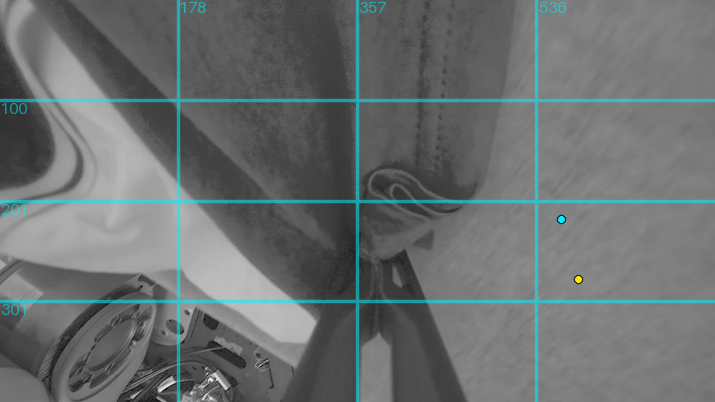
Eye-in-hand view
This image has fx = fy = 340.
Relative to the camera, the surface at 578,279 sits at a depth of 10.2 centimetres.
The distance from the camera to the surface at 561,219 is 9.5 centimetres.
